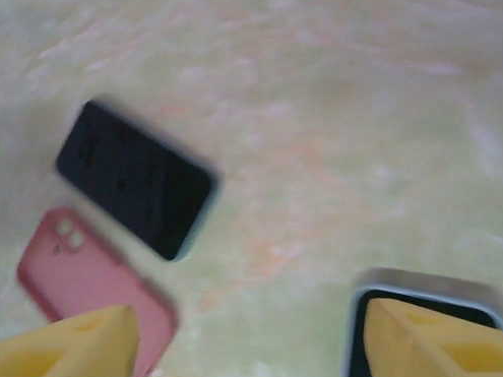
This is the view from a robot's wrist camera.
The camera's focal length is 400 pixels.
Determine the left-right offset of the pink phone case at <71, 273> from the fingertips. Answer in a sentence.
The left/right displacement of the pink phone case at <71, 273> relative to the tool tip is 14.0 cm left.
How far ahead along the tool axis is the pink phone case at <71, 273> from the TCP? Answer in a sentence.
The approach-axis offset between the TCP and the pink phone case at <71, 273> is 17.9 cm.
